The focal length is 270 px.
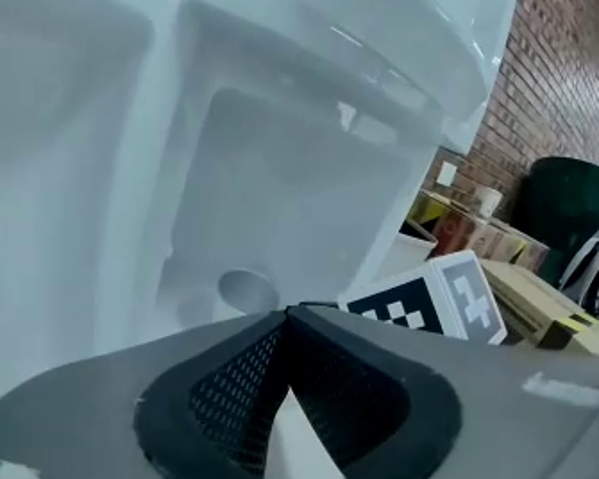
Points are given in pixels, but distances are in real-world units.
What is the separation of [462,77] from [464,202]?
1.123 metres

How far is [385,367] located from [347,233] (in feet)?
0.711

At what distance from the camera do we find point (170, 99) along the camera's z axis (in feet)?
0.334

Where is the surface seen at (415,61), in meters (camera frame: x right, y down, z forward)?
(0.067, -0.094, 0.122)

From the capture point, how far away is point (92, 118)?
7.5cm

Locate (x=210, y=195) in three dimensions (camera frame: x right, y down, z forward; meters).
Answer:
(-0.064, -0.030, 0.186)

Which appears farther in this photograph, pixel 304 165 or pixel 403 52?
pixel 304 165

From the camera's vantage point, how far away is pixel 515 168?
1.124 meters

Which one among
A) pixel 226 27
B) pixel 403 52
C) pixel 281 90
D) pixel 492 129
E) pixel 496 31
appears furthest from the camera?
pixel 492 129

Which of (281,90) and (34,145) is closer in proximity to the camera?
(34,145)

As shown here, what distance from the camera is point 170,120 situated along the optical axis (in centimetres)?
11.1

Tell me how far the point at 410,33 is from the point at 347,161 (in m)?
0.126

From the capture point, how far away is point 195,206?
18.6 centimetres

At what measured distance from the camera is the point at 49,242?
0.093 meters

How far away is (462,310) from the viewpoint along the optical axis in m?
0.145

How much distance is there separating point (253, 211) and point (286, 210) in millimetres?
31

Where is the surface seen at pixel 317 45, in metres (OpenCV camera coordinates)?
(0.010, -0.087, 0.102)

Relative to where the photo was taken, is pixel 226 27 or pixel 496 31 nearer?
pixel 226 27

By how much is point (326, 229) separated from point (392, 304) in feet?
0.399

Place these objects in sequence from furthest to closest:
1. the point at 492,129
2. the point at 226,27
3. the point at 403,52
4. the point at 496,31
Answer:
1. the point at 492,129
2. the point at 496,31
3. the point at 403,52
4. the point at 226,27

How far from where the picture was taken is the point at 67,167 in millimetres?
79

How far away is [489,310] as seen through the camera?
0.156 meters

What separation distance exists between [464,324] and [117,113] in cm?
19.6
